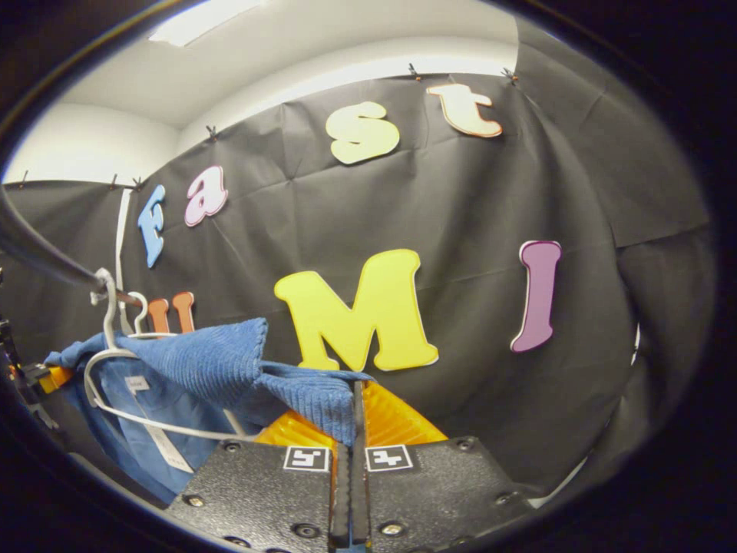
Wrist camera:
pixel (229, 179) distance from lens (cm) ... 64.9
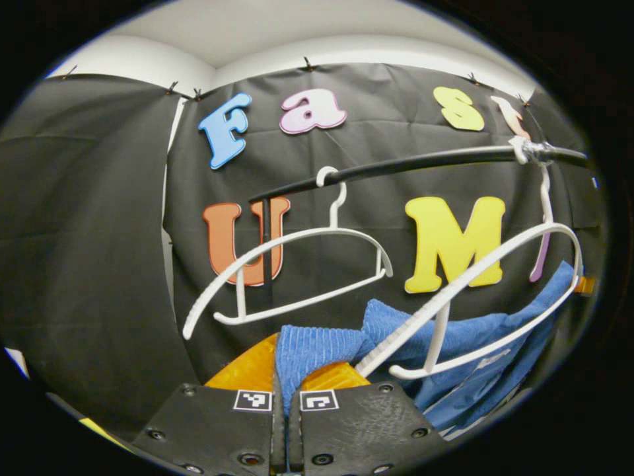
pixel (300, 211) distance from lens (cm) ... 58.8
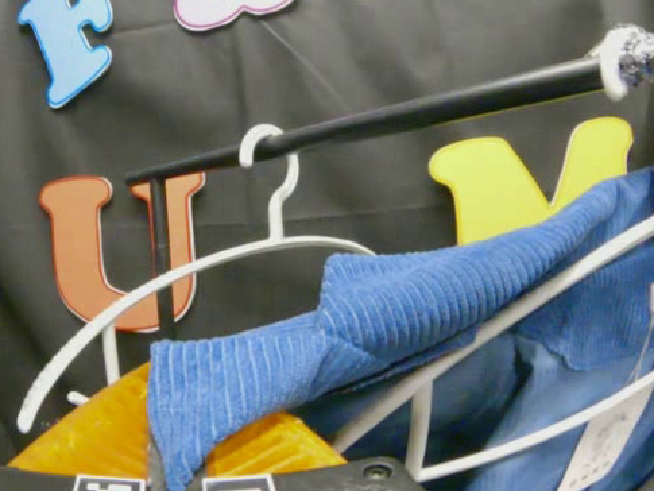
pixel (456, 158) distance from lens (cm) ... 55.4
